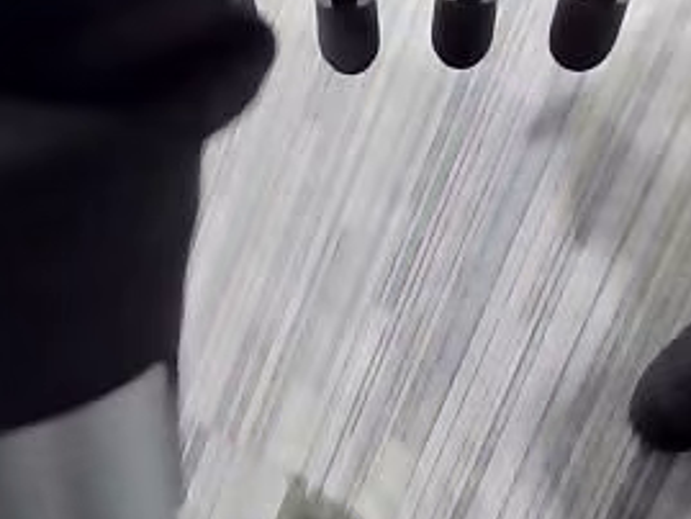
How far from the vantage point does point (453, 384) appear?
0.667 meters

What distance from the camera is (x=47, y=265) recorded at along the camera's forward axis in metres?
0.061

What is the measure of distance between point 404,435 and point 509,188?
232 millimetres

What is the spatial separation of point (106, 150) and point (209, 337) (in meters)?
0.736

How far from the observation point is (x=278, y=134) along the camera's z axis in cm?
74.2

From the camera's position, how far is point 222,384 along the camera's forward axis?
77.2 cm

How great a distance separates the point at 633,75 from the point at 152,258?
0.601 metres

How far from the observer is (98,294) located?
66 mm

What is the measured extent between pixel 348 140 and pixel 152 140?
2.157 feet

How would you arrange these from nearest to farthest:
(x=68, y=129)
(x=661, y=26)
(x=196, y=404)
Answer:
(x=68, y=129) → (x=661, y=26) → (x=196, y=404)

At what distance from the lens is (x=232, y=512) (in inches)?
30.21

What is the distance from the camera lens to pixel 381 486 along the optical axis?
69.7cm

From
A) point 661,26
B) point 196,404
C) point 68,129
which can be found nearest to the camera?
point 68,129

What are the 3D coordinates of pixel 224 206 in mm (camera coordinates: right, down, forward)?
(-120, -53, 771)

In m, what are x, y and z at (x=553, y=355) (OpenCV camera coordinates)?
(0.166, 0.076, 0.629)

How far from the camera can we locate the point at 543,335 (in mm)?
632

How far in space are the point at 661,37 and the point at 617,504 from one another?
359 mm

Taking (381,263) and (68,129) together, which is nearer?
(68,129)

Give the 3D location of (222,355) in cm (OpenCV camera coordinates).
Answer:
(-12.2, 9.4, 77.1)

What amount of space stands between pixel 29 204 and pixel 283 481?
71.6 cm

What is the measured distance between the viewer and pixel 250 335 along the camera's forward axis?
75.7 cm

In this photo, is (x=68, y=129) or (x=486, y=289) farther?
(x=486, y=289)
